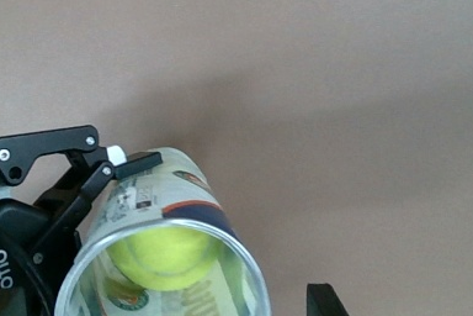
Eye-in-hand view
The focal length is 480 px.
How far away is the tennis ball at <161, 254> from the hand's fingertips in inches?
2.4 inches
